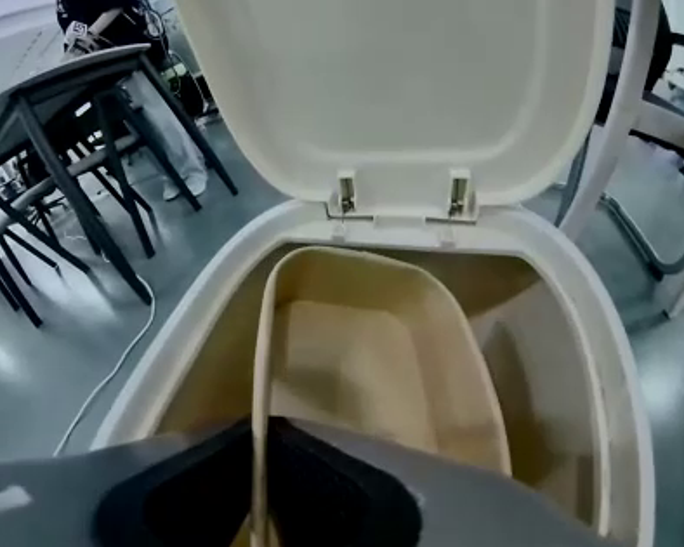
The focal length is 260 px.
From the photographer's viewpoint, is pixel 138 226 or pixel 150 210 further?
pixel 150 210

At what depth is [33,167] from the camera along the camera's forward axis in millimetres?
953

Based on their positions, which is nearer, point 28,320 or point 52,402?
point 52,402

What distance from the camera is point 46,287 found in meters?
0.826

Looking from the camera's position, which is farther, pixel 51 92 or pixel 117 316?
pixel 117 316

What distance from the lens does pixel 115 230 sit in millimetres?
1133

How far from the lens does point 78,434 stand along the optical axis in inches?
15.39

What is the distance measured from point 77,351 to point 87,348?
2.08 inches

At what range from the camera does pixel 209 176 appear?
1.398 meters

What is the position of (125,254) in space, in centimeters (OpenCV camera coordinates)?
(-97.1, -10.3, 92.8)

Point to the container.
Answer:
(377, 360)

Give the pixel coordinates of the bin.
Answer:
(611,391)

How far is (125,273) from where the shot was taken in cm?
60.2

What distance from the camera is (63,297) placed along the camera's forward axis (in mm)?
759

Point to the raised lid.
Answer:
[384, 11]

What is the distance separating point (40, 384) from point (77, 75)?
103.9 cm

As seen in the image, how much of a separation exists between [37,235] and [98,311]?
470 mm

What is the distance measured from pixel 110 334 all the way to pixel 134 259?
1.345ft

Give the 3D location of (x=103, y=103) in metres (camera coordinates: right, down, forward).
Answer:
(-0.779, -0.634, 0.579)

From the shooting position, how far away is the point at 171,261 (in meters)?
0.850
